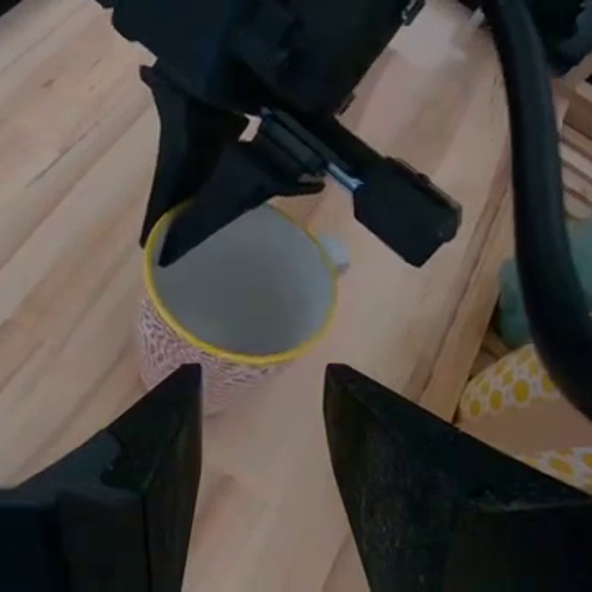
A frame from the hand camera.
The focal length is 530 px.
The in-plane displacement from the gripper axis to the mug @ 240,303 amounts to 0.3 cm to the left and 2.8 cm down.
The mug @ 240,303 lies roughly 13.3 cm from the fingertips.
